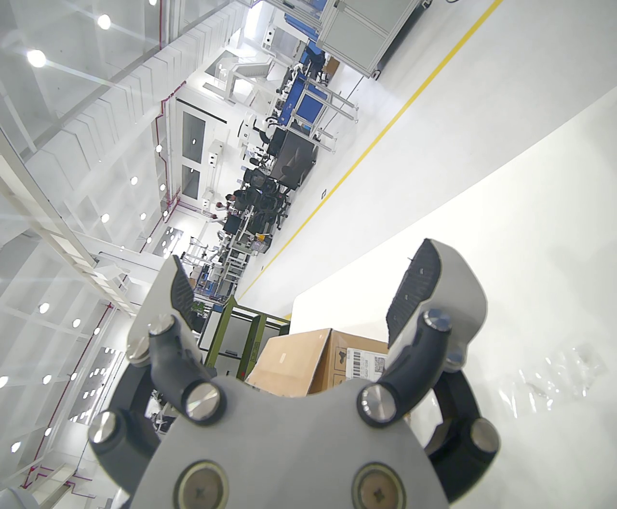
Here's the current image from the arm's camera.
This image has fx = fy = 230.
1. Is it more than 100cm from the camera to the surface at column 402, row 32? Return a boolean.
True
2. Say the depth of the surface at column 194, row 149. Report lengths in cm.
Around 558.0cm
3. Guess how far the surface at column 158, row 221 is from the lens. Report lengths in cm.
Around 563.7cm
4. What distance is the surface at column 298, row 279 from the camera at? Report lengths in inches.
Around 109.6in
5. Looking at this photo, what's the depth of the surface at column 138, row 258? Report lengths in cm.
Around 417.8cm
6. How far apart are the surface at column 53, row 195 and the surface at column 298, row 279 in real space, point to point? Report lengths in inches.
Around 129.7in
